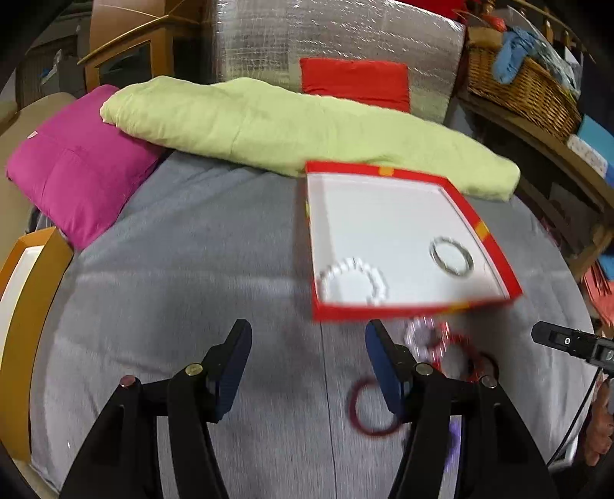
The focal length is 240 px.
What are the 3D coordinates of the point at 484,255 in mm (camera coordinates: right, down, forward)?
(263, -12, 275)

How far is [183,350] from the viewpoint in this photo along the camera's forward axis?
176mm

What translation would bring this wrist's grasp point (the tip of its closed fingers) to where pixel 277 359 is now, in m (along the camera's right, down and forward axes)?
(-0.023, 0.044, 0.051)

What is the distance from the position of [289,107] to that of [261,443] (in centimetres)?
47.8

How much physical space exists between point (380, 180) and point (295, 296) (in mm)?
265

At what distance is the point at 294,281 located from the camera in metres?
0.24

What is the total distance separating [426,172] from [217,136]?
370mm

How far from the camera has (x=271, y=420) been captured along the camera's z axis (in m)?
0.15

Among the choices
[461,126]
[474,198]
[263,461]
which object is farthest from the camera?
[461,126]

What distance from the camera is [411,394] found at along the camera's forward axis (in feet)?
0.22

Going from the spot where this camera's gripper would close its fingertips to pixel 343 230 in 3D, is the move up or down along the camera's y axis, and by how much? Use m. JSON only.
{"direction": "up", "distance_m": 0.075}

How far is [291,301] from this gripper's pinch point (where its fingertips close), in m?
0.09

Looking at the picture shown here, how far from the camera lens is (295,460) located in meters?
0.13

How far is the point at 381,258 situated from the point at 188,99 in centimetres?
37.9

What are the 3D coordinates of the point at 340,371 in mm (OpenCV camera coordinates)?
(28, 88, 177)

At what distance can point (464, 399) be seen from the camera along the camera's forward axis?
0.193 ft

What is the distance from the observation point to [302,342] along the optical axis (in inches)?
7.61

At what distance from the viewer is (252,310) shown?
0.21 m

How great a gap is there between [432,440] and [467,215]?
37.8 centimetres

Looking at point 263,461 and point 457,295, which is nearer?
point 263,461

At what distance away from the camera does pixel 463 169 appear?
0.37 meters

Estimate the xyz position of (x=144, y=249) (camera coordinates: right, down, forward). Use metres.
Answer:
(-0.207, -0.018, 0.248)

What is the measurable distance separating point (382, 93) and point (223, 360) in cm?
91.6

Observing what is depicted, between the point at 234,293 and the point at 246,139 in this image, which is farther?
the point at 246,139

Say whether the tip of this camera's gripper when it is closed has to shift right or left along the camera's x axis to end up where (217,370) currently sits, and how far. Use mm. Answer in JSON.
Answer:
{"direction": "left", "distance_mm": 32}

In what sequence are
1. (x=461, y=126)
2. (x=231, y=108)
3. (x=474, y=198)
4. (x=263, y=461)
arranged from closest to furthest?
(x=263, y=461) → (x=231, y=108) → (x=474, y=198) → (x=461, y=126)
